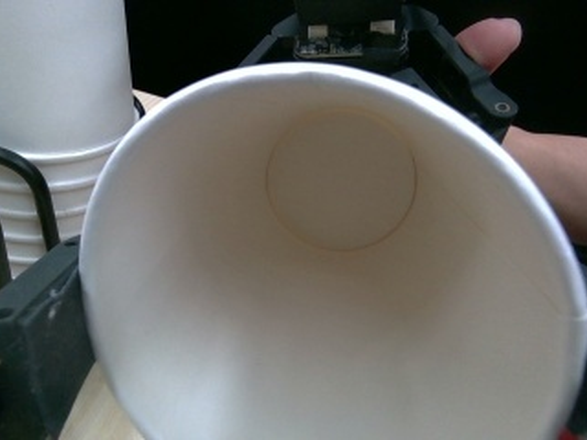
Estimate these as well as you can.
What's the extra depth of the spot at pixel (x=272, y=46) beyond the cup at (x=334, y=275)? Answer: 6.0cm.
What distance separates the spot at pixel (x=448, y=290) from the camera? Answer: 8.8cm.
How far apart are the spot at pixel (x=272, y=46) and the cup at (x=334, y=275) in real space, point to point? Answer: 11.9cm.
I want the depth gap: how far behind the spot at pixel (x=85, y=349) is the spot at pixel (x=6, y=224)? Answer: 9.1cm.
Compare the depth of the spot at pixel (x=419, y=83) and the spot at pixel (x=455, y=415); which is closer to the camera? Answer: The spot at pixel (x=455, y=415).
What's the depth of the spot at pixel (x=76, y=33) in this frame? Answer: 13.7cm.
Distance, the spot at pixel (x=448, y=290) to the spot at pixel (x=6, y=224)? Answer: 17.5cm.
